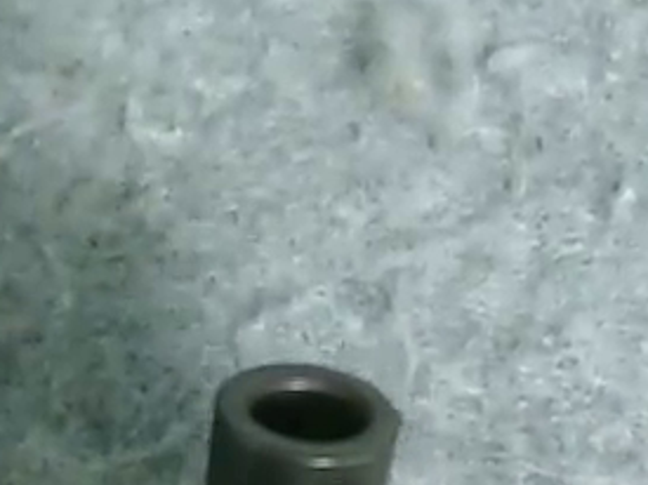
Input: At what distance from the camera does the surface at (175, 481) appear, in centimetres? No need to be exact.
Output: Approximately 16 cm
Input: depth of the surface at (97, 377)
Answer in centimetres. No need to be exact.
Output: Approximately 16 cm
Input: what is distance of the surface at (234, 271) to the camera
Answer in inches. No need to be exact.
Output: Approximately 7 in
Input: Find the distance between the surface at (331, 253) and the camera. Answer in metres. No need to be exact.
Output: Approximately 0.18 m
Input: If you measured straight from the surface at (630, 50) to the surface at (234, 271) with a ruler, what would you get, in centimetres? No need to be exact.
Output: Approximately 8 cm
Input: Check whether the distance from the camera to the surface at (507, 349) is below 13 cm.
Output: No
